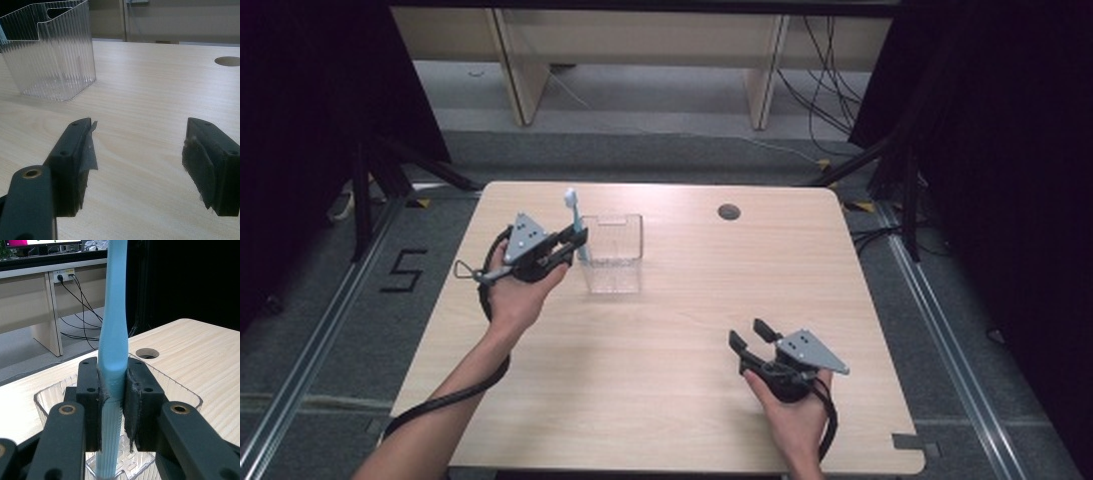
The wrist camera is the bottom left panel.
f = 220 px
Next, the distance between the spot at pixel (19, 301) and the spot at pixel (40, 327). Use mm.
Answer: 508
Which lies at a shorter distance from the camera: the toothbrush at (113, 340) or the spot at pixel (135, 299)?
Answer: toothbrush at (113, 340)
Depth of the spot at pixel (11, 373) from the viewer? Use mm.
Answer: 1726
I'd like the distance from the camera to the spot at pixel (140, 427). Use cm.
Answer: 7.9
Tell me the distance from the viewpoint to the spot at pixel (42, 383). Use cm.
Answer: 38.7
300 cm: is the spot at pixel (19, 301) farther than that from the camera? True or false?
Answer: False
